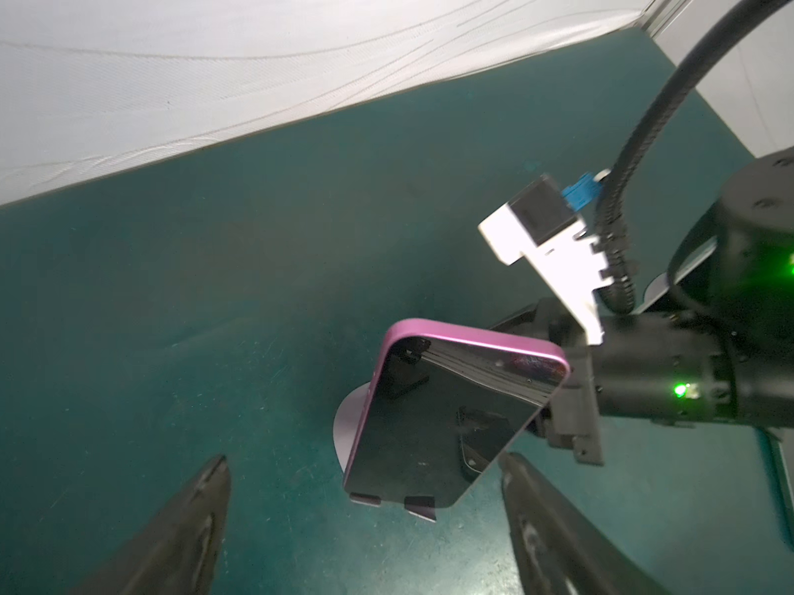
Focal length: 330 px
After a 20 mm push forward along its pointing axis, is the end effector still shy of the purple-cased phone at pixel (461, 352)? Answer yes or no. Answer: Yes.
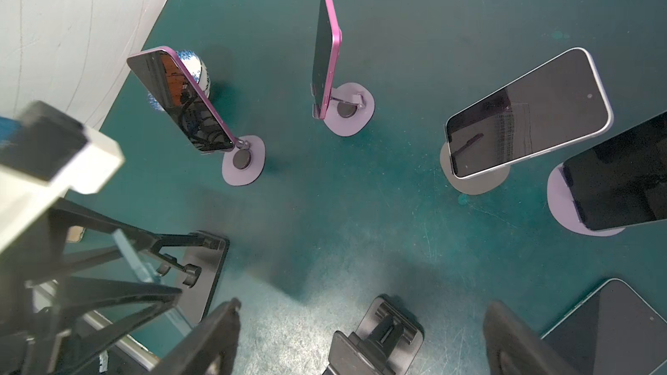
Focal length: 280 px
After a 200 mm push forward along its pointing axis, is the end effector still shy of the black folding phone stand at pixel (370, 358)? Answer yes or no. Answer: No.
